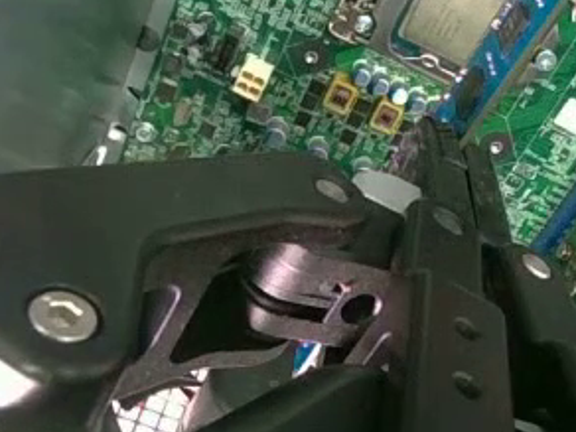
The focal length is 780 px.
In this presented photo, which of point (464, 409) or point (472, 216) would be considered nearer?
point (464, 409)

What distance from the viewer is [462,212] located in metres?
0.133

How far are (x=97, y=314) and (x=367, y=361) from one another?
0.129 feet

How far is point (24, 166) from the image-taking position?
213 mm

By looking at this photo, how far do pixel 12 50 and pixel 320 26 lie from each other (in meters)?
0.132

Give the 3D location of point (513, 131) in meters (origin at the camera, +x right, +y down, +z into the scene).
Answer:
(0.083, -0.031, 0.280)

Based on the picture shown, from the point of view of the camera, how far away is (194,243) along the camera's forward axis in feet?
0.315

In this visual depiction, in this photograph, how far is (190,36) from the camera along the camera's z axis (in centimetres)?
28.0

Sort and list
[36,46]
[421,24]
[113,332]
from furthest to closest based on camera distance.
[421,24], [36,46], [113,332]

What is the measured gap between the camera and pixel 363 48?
0.272 metres

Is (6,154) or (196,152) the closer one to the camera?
(6,154)

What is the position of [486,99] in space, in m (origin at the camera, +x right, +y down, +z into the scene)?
(0.043, -0.025, 0.167)

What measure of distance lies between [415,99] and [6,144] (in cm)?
14.0

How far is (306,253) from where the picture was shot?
11.1 centimetres

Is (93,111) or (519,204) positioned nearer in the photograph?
(93,111)

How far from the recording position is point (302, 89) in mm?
284

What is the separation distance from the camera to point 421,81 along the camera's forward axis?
27.1 cm

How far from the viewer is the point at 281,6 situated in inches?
10.61

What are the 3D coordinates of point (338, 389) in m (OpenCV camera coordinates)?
(0.006, 0.019, 0.087)

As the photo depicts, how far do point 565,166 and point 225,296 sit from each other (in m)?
0.205

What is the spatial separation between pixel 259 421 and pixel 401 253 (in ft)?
0.142

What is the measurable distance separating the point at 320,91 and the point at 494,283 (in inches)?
6.75

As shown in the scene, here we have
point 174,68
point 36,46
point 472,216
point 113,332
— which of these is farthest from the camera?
point 174,68
